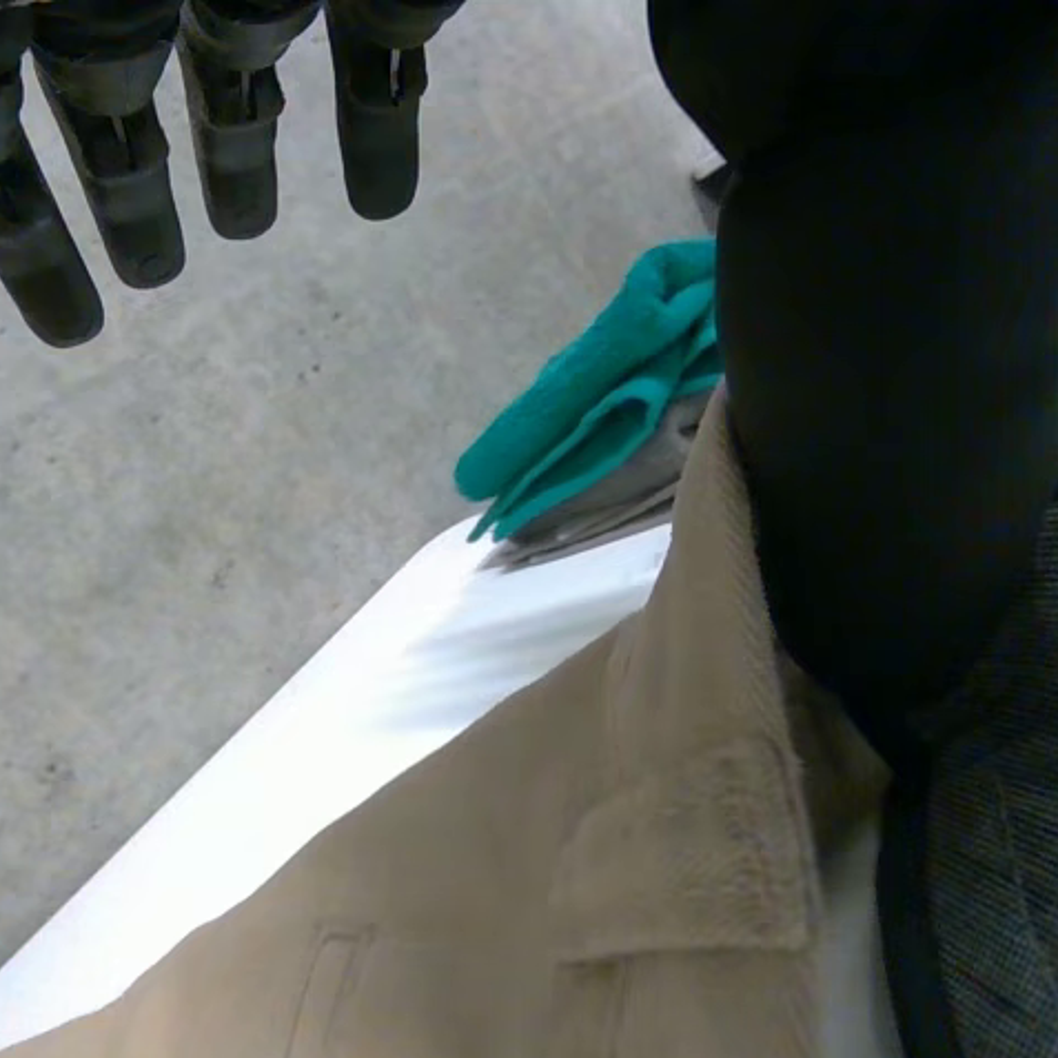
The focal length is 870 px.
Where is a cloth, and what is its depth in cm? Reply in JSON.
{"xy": [599, 398], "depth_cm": 49.0}
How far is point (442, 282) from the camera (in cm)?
103.2
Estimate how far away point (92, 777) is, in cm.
63.6
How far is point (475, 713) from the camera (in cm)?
44.3
